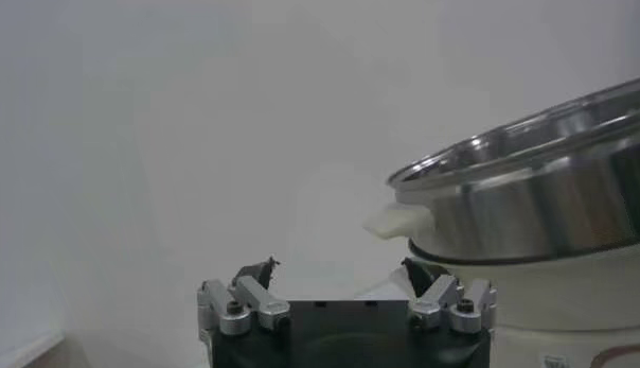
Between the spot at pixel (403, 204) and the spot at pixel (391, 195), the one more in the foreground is the spot at pixel (403, 204).
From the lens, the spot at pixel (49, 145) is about 24 in away.
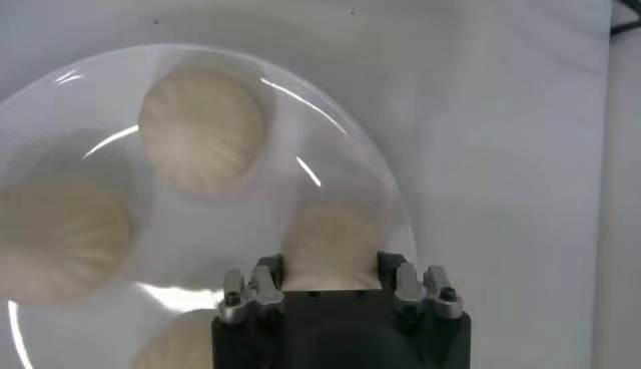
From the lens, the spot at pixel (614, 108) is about 12 in away.
